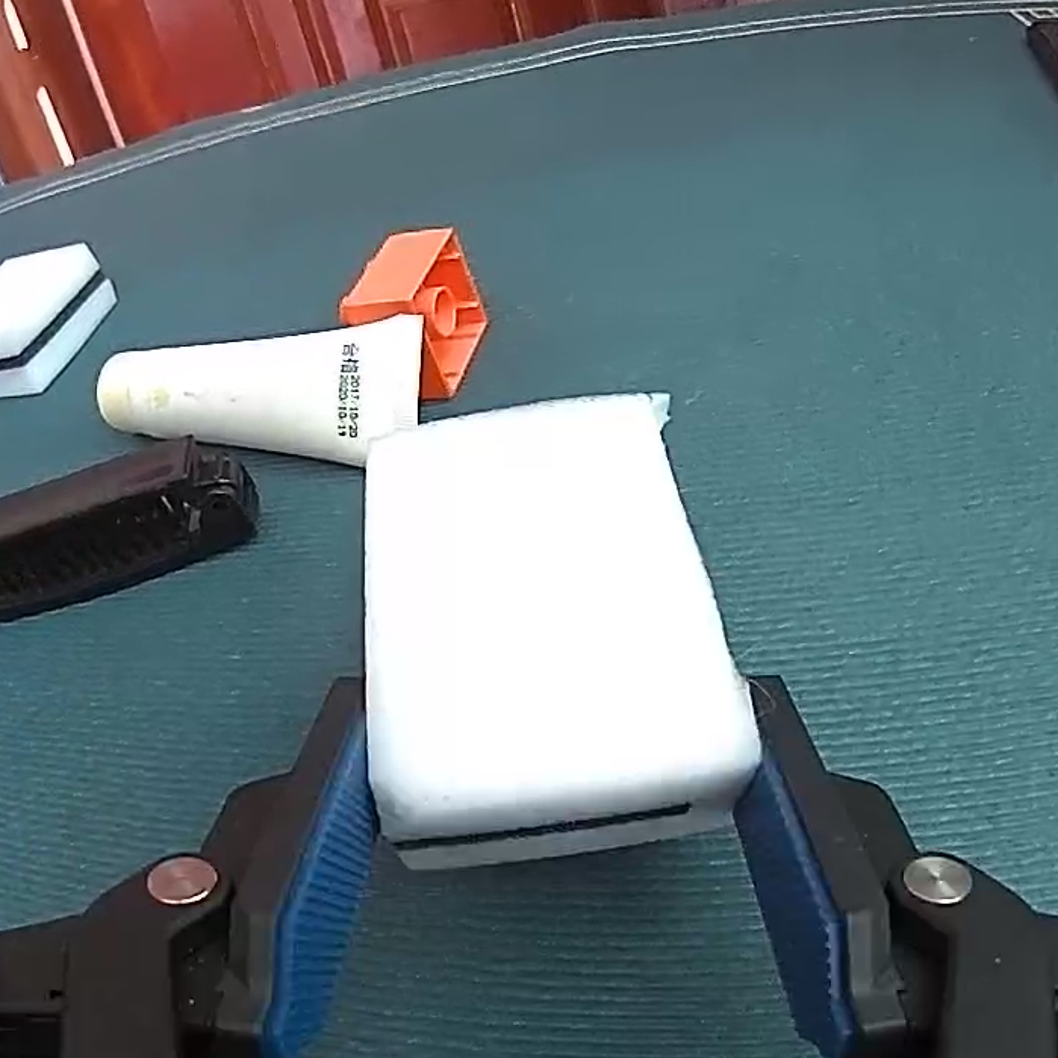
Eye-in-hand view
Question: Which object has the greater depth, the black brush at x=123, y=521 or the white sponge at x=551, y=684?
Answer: The black brush

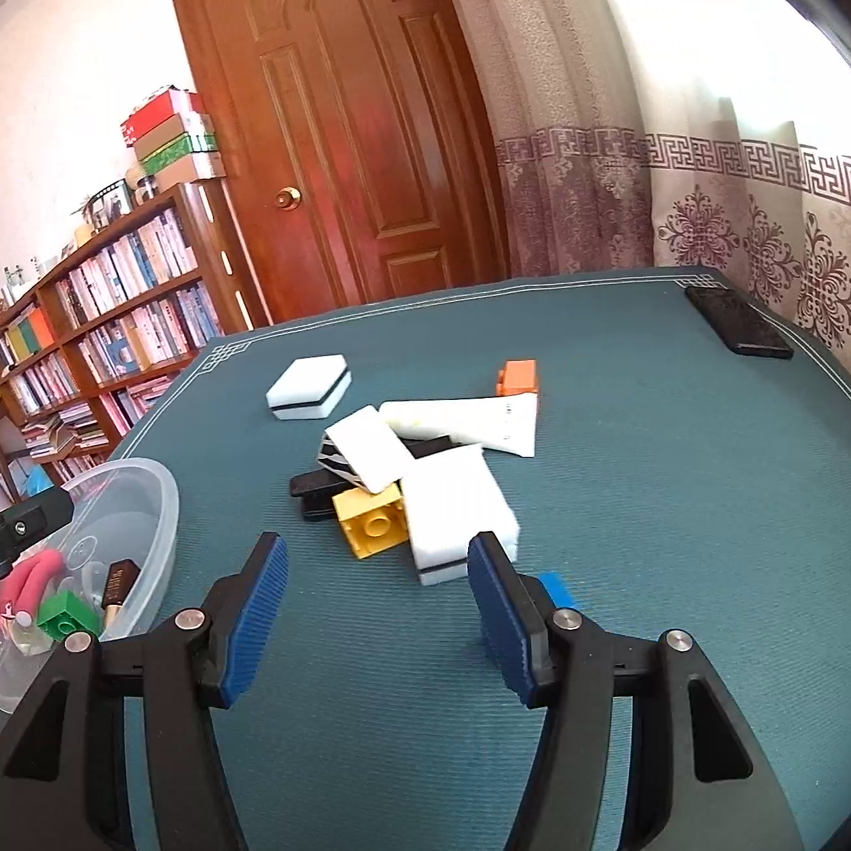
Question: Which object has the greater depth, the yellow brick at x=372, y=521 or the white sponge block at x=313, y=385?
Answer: The white sponge block

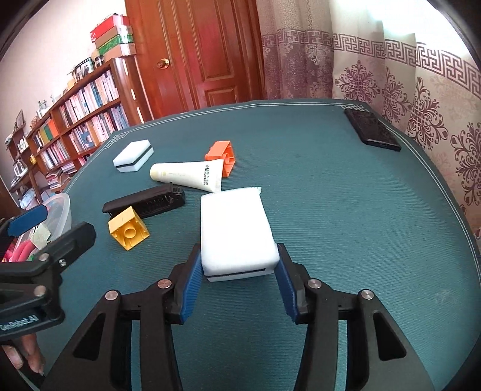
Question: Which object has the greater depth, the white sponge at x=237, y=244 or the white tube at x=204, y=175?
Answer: The white tube

